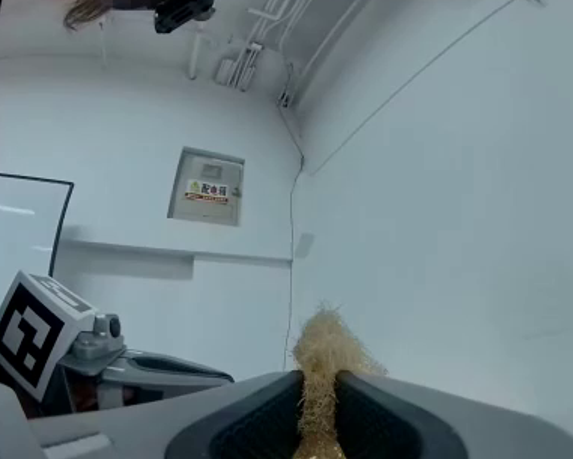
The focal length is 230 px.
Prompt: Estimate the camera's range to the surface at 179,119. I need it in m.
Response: About 1.695 m.

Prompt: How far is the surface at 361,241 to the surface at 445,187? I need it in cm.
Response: Roughly 50.3 cm in a straight line.

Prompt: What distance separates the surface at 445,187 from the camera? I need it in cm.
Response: Its depth is about 72.8 cm.

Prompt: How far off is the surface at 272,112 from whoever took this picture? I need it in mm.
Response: About 2093 mm from the camera.

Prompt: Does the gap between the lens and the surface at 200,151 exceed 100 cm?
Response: yes

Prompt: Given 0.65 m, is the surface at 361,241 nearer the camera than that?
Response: no

